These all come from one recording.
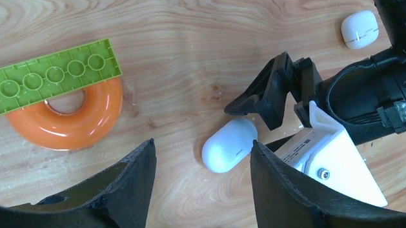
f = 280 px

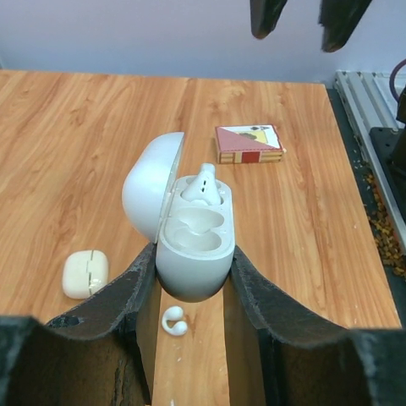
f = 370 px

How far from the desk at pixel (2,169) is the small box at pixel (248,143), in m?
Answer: 0.353 meters
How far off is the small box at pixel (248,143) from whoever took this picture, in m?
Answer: 0.527 meters
